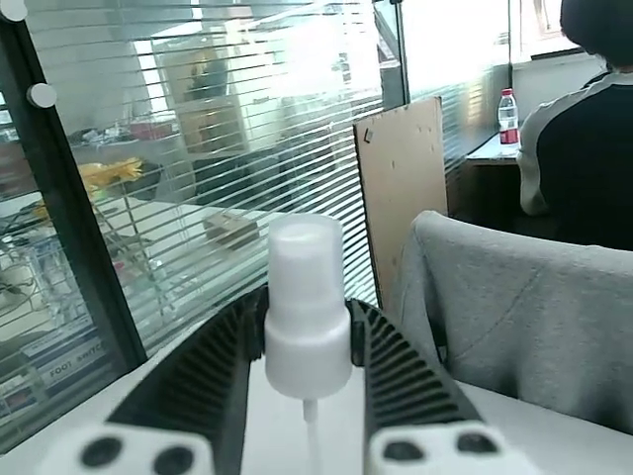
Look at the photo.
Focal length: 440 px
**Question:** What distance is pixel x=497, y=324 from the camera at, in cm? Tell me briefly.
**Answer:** The camera is separated from pixel x=497, y=324 by 52.8 cm.

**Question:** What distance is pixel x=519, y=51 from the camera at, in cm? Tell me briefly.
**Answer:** The camera is separated from pixel x=519, y=51 by 196.3 cm.

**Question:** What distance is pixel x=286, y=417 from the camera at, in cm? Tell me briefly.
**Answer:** The camera is separated from pixel x=286, y=417 by 57.6 cm.

